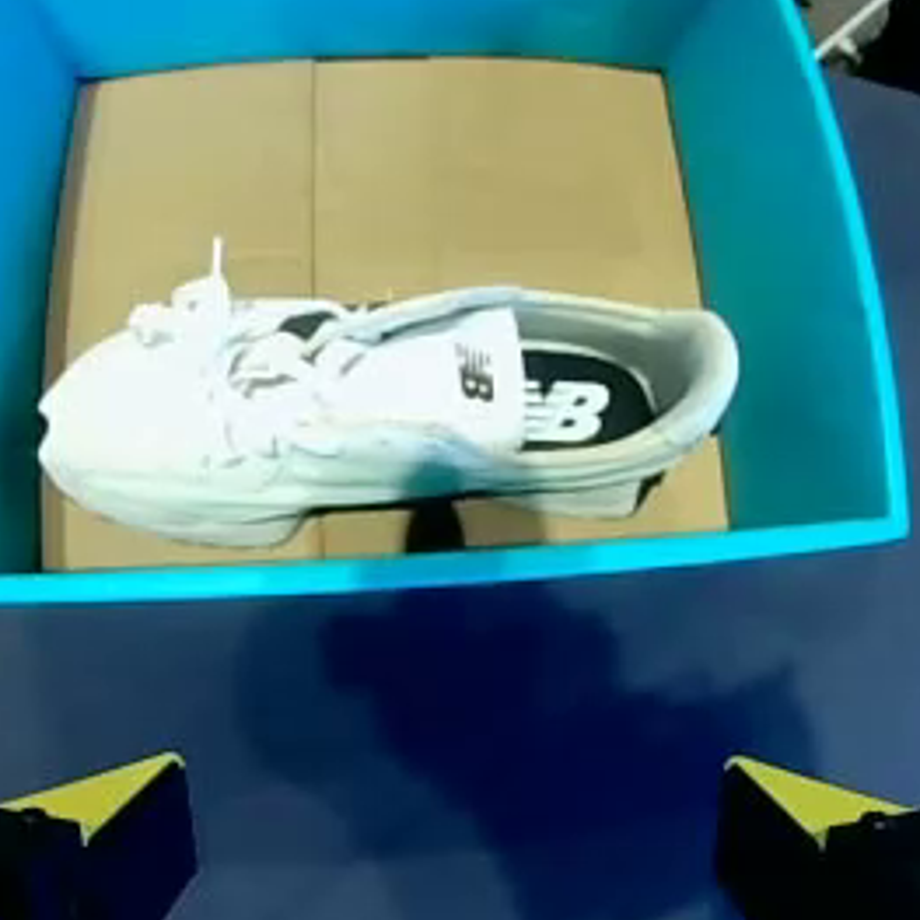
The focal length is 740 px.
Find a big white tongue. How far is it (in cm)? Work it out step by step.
Position in the image: (453, 376)
Opposite edges: (344, 379), (522, 379)
Span in pixels = 522 - 344 = 178 px
Real span ≈ 6.3 cm
Depth = focal length * real span / span in pixels = 740 * 6.3 / 178 = 26.2 cm
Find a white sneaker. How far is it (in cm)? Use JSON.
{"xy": [218, 421], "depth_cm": 26.0}
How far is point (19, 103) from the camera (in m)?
0.273
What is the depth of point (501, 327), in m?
0.257
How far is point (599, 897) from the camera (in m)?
0.352
